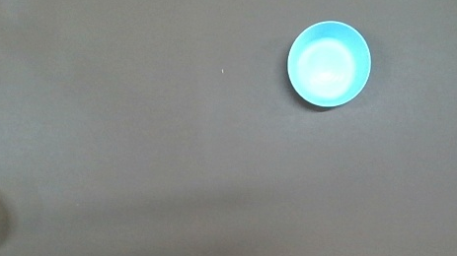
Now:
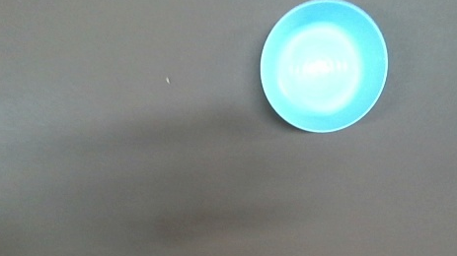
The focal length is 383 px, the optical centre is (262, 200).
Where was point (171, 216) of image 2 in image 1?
[215, 168]
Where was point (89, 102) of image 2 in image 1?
[166, 84]
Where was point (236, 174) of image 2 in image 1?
[264, 140]
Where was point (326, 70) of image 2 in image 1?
[330, 70]
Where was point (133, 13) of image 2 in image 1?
[204, 26]
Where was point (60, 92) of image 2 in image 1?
[147, 75]
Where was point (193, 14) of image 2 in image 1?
[244, 29]
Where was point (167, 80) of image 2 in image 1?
[222, 71]
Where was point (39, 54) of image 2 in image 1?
[137, 50]
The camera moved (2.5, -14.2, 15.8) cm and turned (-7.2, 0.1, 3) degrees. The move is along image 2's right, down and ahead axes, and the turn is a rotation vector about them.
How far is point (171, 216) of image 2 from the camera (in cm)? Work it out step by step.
Match in image 1: (215, 168)
Lens distortion: small
With the camera's turn undone = (215, 168) rotated by (7.2, -0.1, -3) degrees = (211, 121)
Shift in y = 121 - 216 = -95 px
Pixels from centre = 121 - 200 = -79 px
Depth = (focal length × move down - pixels from centre × move ahead) / shift = (383 × (-14.2) - (-79) × 15.8) / (-95) = (-5438.6 - (-1248.2)) / (-95) = -4190.4 / (-95) = 44.1 cm
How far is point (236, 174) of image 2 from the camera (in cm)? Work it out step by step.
Match in image 1: (264, 140)
Lens distortion: small
With the camera's turn undone = (264, 140) rotated by (7.2, -0.1, -3) degrees = (259, 89)
Shift in y = 89 - 174 = -85 px
Pixels from centre = 89 - 200 = -111 px
Depth = (focal length × move down - pixels from centre × move ahead) / shift = (383 × (-14.2) - (-111) × 15.8) / (-85) = (-5438.6 - (-1753.8)) / (-85) = -3684.8 / (-85) = 43.4 cm
